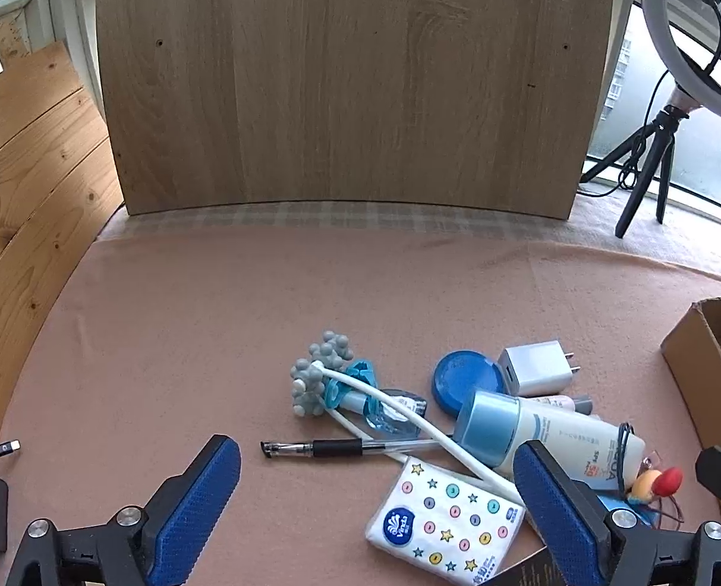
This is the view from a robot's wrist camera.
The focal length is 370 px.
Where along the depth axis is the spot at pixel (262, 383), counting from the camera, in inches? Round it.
Depth: 10 inches.
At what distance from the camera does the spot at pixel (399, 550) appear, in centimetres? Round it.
It's about 15 centimetres away.
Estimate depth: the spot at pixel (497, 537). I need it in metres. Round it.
Around 0.15 metres.
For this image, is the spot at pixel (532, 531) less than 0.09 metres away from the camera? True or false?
False.
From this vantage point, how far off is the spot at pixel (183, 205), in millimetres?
Estimated at 395 millimetres.
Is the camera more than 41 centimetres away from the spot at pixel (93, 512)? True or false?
False.
